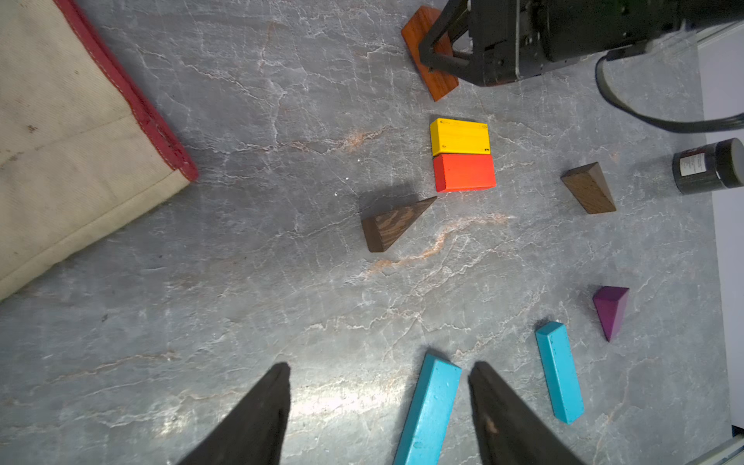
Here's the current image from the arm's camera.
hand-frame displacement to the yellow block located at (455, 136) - 74 mm to the right; 51 mm up; 188 mm forward
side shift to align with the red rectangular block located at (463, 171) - 81 mm to the right
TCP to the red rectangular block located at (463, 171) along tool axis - 174 mm
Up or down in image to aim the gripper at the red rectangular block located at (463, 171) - up
